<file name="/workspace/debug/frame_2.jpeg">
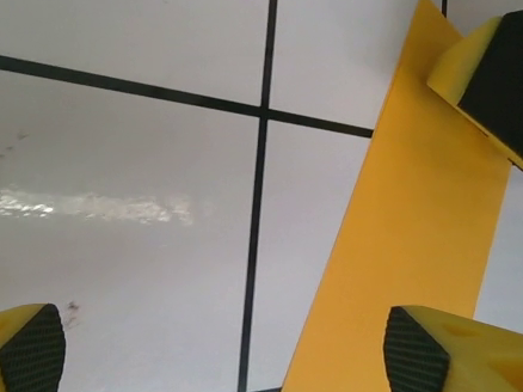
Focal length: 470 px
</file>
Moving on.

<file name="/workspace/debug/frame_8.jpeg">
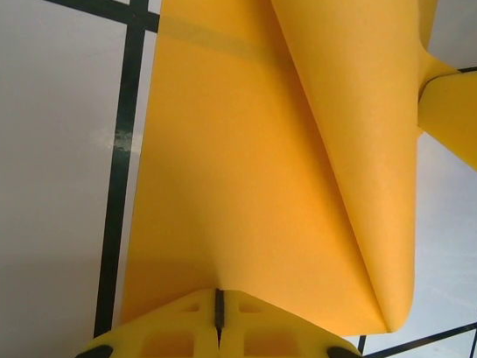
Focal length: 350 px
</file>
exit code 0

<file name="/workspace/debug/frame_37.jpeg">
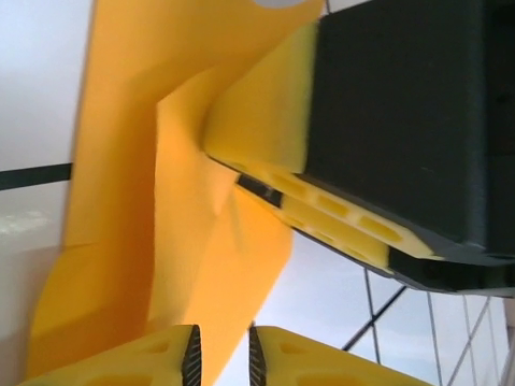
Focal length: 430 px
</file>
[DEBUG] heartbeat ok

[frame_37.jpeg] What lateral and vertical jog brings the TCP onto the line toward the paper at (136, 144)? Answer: Left 1.0 inches, then up 1.2 inches.
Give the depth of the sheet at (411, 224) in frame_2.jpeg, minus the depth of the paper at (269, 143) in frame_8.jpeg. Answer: 4.5 inches.
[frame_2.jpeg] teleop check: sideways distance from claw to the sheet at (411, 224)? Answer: Right 3.3 inches.
